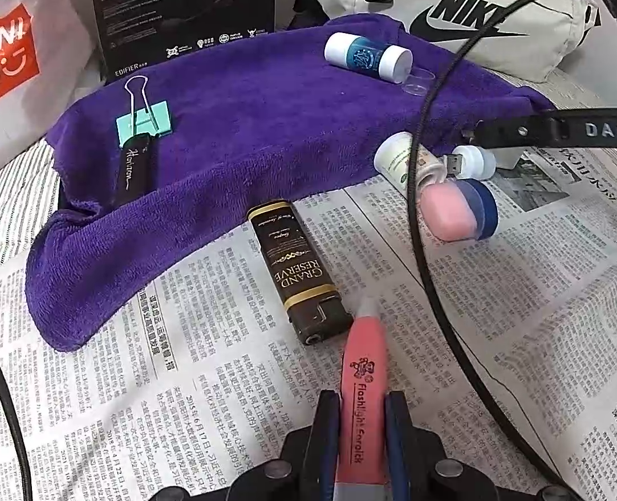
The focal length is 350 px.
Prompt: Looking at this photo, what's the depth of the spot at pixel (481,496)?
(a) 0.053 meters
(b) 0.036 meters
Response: a

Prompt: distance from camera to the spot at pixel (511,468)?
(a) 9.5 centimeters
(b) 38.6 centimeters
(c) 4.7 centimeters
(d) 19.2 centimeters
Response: a

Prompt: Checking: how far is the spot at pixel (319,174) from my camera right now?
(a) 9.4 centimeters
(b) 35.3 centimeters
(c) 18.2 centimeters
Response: c

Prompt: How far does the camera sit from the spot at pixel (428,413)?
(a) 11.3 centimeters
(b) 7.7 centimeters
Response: a

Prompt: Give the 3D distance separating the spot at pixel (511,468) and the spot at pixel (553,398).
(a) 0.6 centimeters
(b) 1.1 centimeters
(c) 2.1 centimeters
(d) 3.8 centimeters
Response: d

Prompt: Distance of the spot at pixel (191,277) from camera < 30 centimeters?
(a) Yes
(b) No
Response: a

